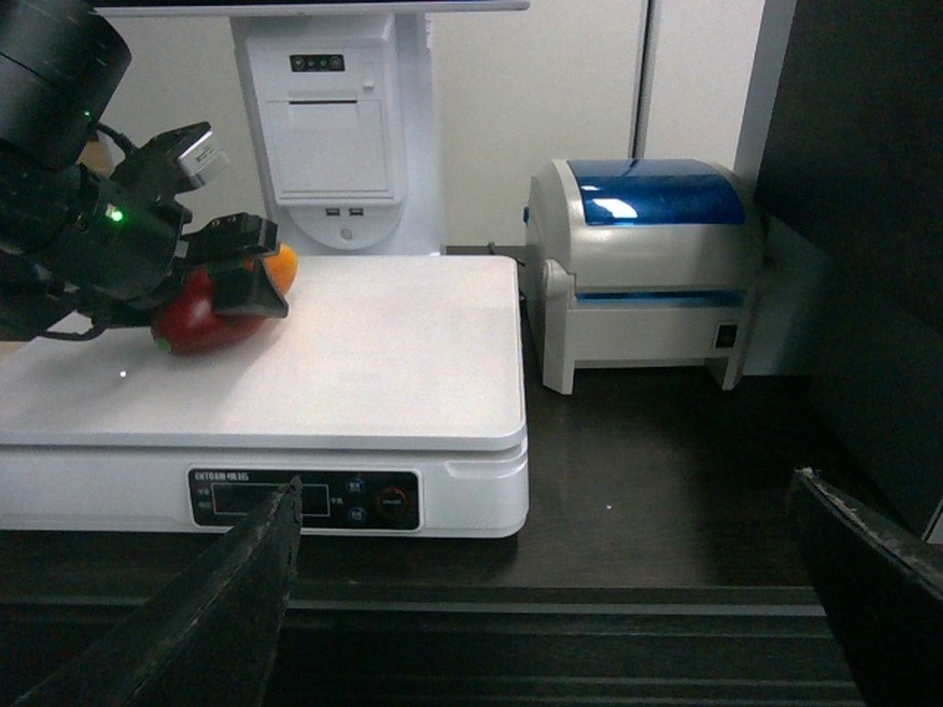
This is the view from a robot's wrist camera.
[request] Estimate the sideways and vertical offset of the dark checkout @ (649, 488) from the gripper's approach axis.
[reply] 106 millimeters to the right, then 214 millimeters down.
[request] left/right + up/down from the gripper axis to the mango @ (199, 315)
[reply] 189 millimeters to the left, then 89 millimeters down.
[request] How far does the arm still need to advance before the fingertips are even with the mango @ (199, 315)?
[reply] Roughly 260 millimeters.
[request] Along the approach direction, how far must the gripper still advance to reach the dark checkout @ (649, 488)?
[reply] Roughly 246 millimeters.
